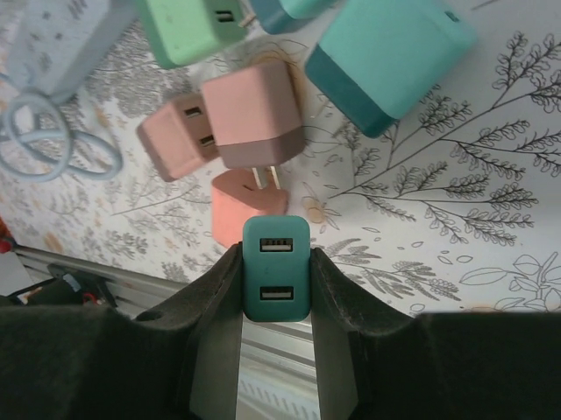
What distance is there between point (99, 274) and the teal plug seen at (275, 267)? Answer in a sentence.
The distance of point (99, 274) from the teal plug seen at (275, 267) is about 42.2 cm.
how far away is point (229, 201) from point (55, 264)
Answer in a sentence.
A string stretched from point (55, 264) to point (229, 201) would measure 52.2 cm.
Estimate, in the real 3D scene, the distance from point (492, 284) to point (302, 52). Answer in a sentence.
Going straight from point (492, 284) to point (302, 52) covers 13.7 cm.
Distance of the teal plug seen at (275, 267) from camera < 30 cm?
yes
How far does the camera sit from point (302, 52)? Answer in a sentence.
The depth of point (302, 52) is 15.7 cm.
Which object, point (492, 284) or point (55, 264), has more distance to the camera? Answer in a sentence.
Of point (492, 284) and point (55, 264), the one with the larger depth is point (55, 264).
